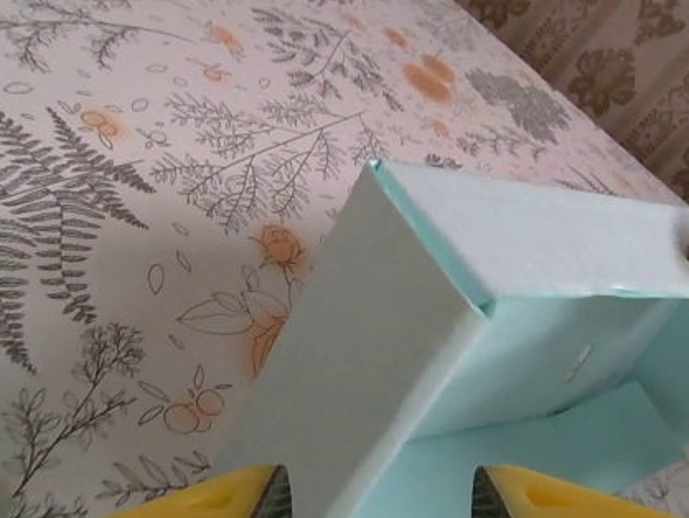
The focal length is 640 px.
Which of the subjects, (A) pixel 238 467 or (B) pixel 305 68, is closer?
(A) pixel 238 467

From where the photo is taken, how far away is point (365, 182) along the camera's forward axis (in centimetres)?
12.0

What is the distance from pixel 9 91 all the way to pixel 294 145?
12.0 cm

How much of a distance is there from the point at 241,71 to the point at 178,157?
0.290 ft

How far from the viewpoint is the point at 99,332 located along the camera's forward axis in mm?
185

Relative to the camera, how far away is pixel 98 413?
16.9cm

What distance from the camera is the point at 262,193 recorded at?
0.875ft

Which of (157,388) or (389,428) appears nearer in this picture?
(389,428)

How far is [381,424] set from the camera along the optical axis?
11.0cm

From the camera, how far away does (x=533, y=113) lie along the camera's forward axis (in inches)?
20.42

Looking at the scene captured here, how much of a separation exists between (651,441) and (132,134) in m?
0.236

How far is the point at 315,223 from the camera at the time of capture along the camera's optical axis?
0.271 metres

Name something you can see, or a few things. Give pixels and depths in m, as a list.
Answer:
- box [381,342]: 0.112 m

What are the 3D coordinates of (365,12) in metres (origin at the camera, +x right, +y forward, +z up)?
(0.015, 0.472, 0.181)

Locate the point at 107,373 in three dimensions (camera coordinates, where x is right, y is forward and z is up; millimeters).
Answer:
(-65, 178, -31)

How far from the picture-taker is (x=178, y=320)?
7.96 inches

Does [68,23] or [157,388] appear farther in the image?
[68,23]

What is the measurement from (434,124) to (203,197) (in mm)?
200
